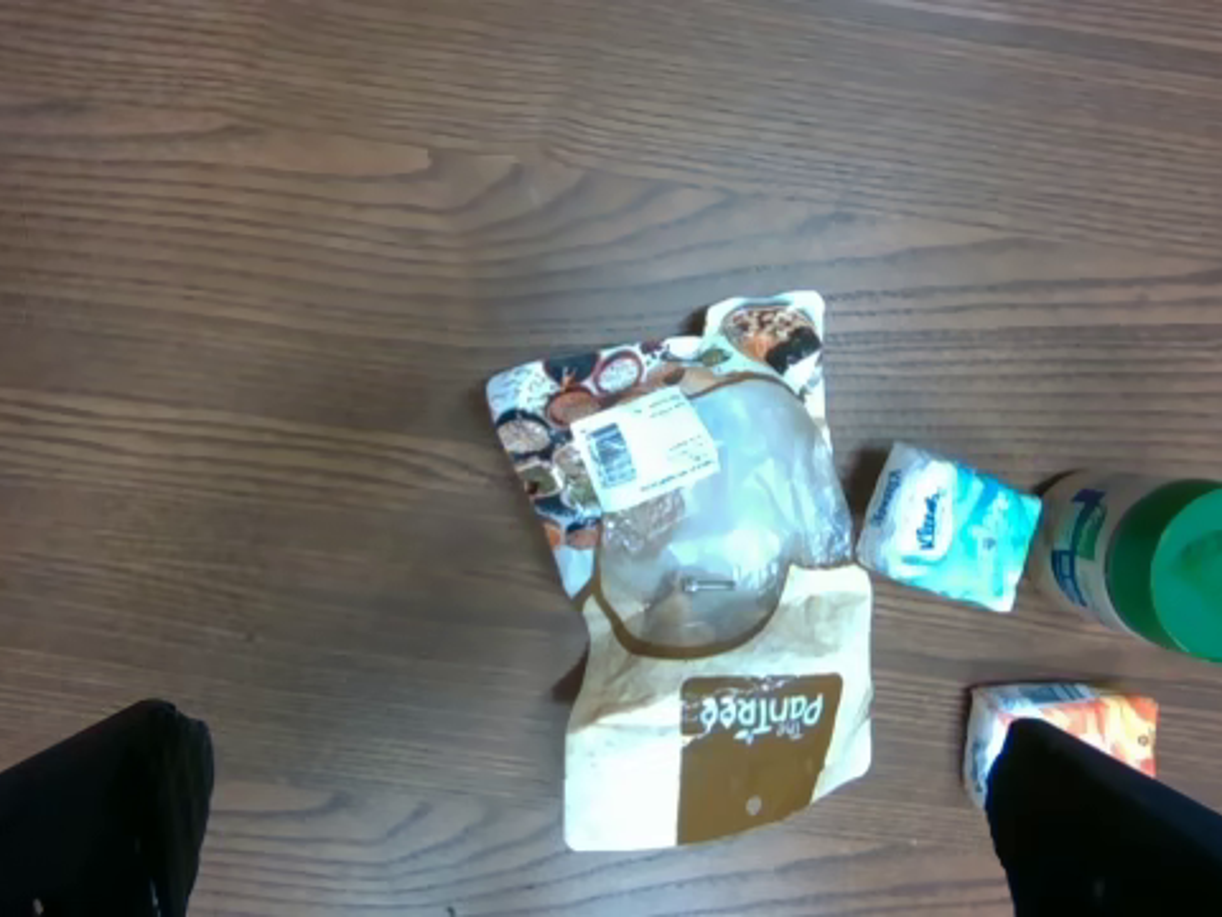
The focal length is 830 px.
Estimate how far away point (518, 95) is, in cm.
35.5
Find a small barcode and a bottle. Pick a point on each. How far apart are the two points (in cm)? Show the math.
Small barcode: pixel (617, 469), depth ≈ 31.5 cm
Bottle: pixel (1182, 559), depth ≈ 29.3 cm
Difference in the image plane ≈ 20.4 cm
Depth difference = 31.5 − 29.3 = 2.2 cm
Total distance = √(difference in the image plane² + depth difference²) = √(20.4² + 2.2²) = 20.5 cm
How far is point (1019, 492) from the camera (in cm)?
33.9
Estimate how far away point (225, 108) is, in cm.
35.0
